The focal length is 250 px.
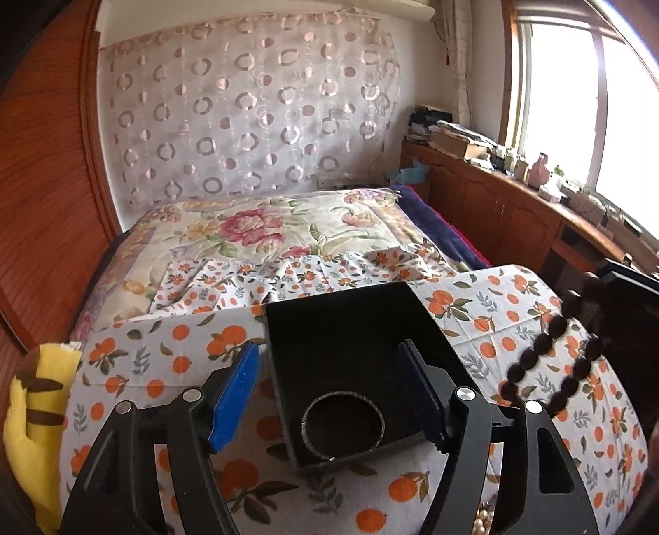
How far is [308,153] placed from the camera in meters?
1.804

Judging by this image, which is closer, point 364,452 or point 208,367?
point 364,452

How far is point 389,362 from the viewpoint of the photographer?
0.212 metres

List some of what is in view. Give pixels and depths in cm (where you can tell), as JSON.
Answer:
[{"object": "flowered bedspread", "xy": [267, 231], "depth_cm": 95.6}, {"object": "black box", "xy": [354, 324], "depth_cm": 22.2}, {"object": "orange-print cloth", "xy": [515, 324], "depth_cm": 25.0}, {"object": "curtain", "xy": [247, 111], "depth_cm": 146.2}, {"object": "silver bangle", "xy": [342, 426]}]

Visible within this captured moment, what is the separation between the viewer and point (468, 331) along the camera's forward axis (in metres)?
0.247

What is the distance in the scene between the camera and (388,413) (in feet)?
0.582

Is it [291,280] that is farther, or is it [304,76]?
[304,76]

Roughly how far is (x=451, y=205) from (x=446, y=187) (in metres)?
0.139

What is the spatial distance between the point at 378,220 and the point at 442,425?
1.047 metres

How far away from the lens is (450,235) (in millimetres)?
975

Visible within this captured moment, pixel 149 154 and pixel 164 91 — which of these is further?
pixel 149 154

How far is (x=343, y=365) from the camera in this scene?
21.3 centimetres

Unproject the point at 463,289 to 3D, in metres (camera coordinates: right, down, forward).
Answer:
(0.175, 0.012, 0.299)

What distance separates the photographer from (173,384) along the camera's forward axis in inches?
7.37

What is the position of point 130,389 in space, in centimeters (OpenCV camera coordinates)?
(-19.3, 10.6, 17.3)

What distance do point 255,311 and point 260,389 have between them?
9.2cm

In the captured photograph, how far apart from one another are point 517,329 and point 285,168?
75.93 inches

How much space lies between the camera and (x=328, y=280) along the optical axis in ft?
2.393
